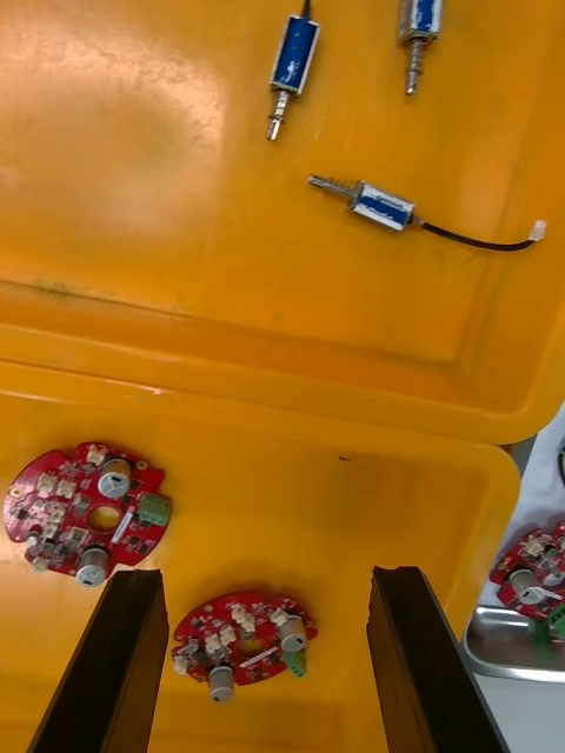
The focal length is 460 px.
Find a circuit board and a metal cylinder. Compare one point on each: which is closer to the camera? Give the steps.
Circuit board: at (58, 506), depth ≈ 26.0 cm
Metal cylinder: at (220, 684), depth ≈ 29.7 cm
Compare the depths: 26.0 < 29.7
Closer to the camera: circuit board
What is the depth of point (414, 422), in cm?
20.6
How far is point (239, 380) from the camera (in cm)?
19.6
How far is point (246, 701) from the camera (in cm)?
32.9
